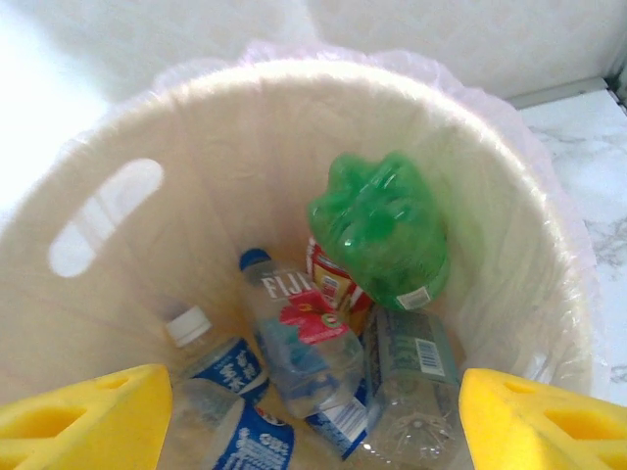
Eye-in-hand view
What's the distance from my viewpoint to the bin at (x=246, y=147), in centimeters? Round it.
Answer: 26 centimeters
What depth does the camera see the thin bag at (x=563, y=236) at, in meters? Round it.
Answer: 0.13 meters
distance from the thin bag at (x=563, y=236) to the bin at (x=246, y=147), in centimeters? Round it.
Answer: 20 centimeters
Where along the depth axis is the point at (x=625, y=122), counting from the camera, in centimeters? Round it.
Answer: 48 centimeters
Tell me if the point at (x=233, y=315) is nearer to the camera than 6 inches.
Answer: No
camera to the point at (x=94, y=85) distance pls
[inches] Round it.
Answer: 18 inches
